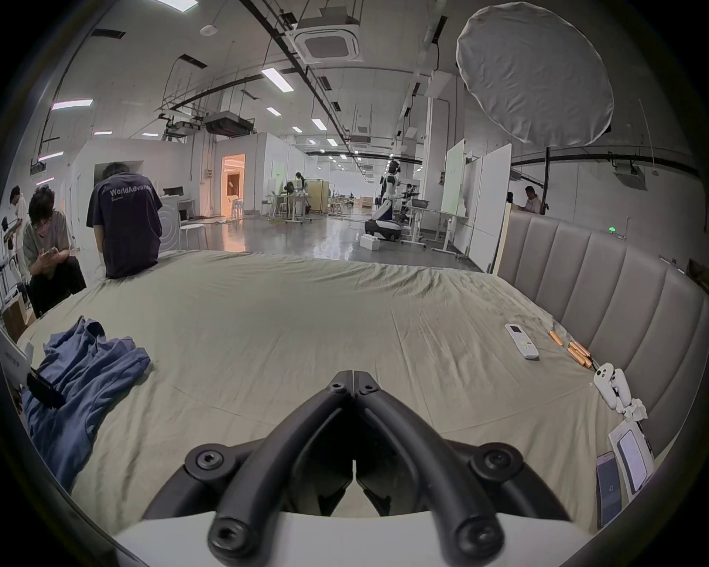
Is the spot at (x=292, y=248) located more distant from the camera compared to the spot at (x=309, y=135)?
Answer:
No
Is the spot at (x=520, y=372) located more distant from the camera compared to the spot at (x=355, y=194)?
Answer:
No
Is the spot at (x=235, y=143) located more distant from the camera compared to the spot at (x=283, y=272)?
Answer:
Yes
Distance from the spot at (x=309, y=135) to the spot at (x=259, y=365)?
Answer:
Roughly 8.28 meters.
0.2 meters: is the spot at (x=259, y=365) farther than that from the camera?
Answer:
Yes
